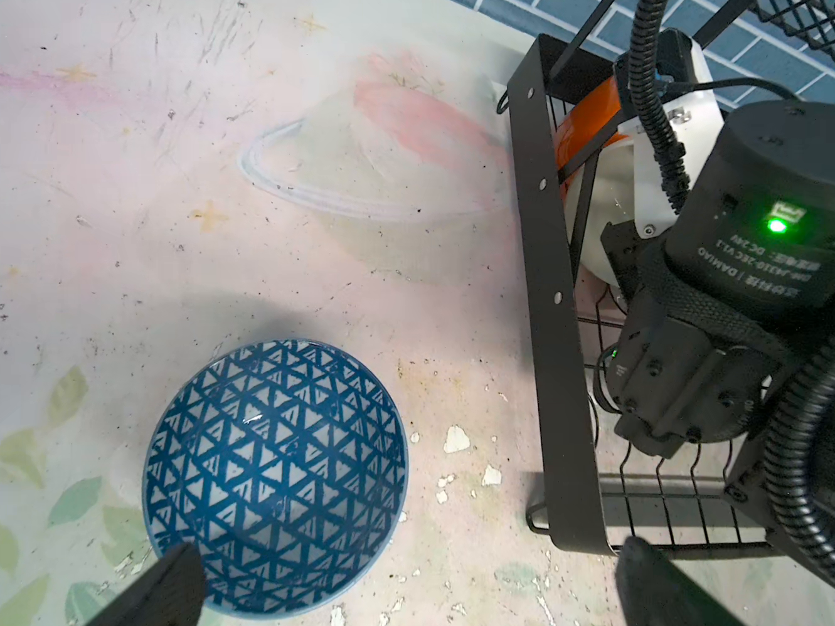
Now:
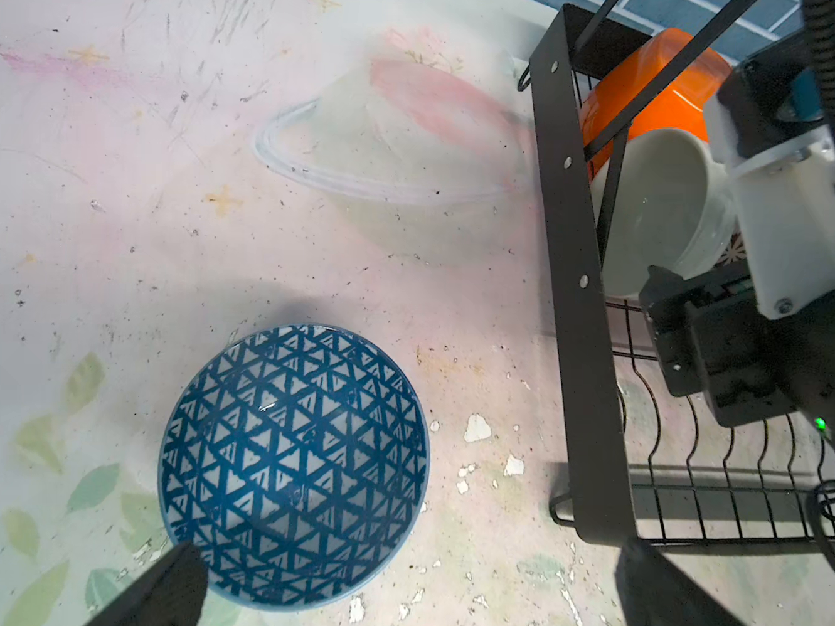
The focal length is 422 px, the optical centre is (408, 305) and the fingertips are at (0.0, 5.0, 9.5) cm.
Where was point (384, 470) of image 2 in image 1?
[364, 481]
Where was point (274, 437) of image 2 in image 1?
[257, 449]
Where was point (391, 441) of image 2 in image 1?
[371, 453]
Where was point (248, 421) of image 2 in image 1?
[231, 433]
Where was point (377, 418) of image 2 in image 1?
[359, 430]
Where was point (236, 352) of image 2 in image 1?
[220, 366]
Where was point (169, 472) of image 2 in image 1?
[153, 484]
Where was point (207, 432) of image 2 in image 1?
[191, 445]
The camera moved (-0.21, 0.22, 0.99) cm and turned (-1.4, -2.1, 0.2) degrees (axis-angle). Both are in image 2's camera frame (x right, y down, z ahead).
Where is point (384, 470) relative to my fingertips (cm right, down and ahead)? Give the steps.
Same point in image 1: (364, 481)
Lens distortion: small
Without the rotation = (364, 481) rotated by (1.4, 2.1, -0.2) degrees = (381, 469)
Parallax in x = 381 − 384 = -3 px, too small to triangulate
Estimated depth ≈ 22.4 cm
Right of the camera ≈ -1.3 cm
Down from the camera ≈ 8.2 cm
From the fingertips = (right, down, depth) − fingertips = (-1.3, 8.2, 22.4) − (0.0, 5.0, 9.5) = (-1.3, 3.2, 12.9) cm
Between the fingers? no
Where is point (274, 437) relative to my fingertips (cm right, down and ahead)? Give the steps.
Same point in image 1: (257, 449)
Lens distortion: small
Without the rotation = (257, 449) rotated by (1.4, 2.1, -0.2) degrees = (276, 436)
Parallax in x = 276 − 274 = 2 px, too small to triangulate
Estimated depth ≈ 23.3 cm
Right of the camera ≈ -7.4 cm
Down from the camera ≈ 6.8 cm
From the fingertips = (right, down, depth) − fingertips = (-7.4, 6.8, 23.3) − (0.0, 5.0, 9.5) = (-7.4, 1.8, 13.8) cm
Between the fingers? no
